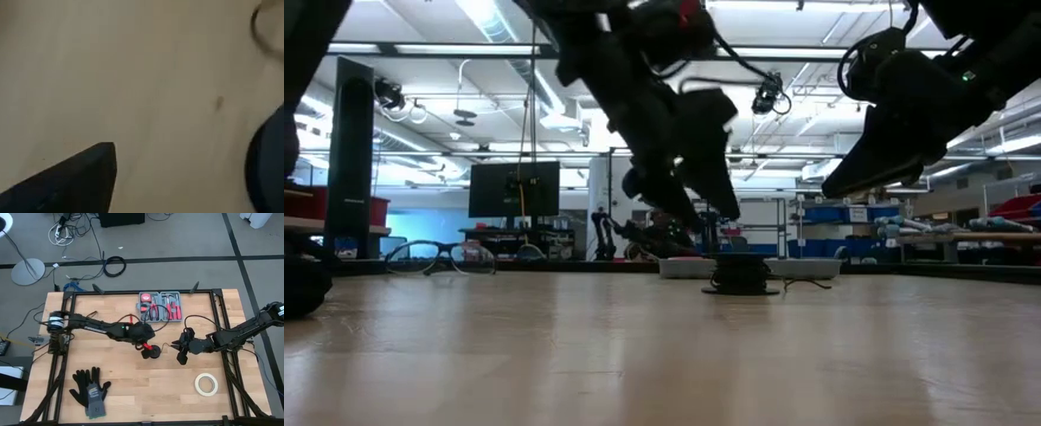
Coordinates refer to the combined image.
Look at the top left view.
Input: Say the depth of point <212, 156>.
Output: 17.7 cm
Input: Tell me the distance from the viewpoint to point <281, 89>.
Output: 18.1 cm
Input: Let me check the distance from point <110, 108> to point <269, 63>.
Output: 8.6 cm
Input: What's the distance to point <269, 63> from the camera position?
Output: 18.6 cm
Input: In the actual world, point <182, 207> is how far from point <281, 89>?
Output: 7.8 cm
